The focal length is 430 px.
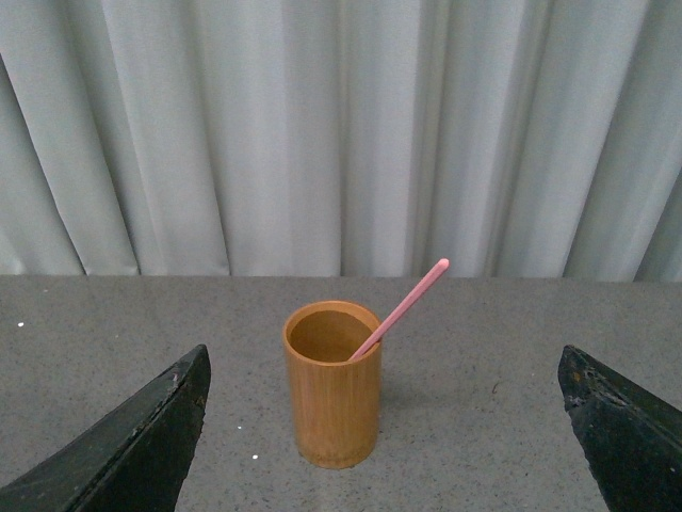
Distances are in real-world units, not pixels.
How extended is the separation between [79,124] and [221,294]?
0.282 metres

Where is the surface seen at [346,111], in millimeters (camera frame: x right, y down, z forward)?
(7, -200, 566)

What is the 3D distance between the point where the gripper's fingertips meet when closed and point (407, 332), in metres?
0.453

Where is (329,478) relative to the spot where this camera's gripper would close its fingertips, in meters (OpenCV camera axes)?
(-0.018, 0.169, 0.271)

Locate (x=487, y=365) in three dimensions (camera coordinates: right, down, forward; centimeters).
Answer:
(16.9, 12.1, 48.9)

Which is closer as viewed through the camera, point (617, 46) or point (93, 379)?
point (93, 379)

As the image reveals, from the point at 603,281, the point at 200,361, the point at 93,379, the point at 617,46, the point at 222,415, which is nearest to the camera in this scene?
the point at 200,361

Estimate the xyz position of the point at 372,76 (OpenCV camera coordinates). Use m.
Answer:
(0.039, -0.233, 0.534)

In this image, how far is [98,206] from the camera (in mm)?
582

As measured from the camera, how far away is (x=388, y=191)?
1.982 feet

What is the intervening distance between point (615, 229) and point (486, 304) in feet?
0.844

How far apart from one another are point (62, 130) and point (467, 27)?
0.516 meters

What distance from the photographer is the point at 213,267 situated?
25.44 inches

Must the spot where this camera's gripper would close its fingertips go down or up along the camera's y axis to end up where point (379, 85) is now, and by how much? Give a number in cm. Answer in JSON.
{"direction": "up", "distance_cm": 24.4}

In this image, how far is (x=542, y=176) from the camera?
2.023ft

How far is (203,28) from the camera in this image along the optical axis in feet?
1.649

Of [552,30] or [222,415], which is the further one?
[552,30]

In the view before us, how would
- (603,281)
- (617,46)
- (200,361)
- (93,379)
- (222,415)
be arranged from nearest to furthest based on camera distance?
(200,361) < (222,415) < (93,379) < (617,46) < (603,281)

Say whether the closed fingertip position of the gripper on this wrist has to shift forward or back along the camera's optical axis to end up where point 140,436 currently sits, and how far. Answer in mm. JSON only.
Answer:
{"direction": "back", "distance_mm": 30}

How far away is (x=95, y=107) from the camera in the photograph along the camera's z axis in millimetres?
546

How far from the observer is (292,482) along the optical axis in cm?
36.8

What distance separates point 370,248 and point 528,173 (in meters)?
0.259

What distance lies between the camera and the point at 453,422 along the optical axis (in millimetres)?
421

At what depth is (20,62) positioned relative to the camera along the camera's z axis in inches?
18.76

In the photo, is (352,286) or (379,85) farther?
(352,286)

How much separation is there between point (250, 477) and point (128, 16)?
48.7cm

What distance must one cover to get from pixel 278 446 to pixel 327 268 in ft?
1.001
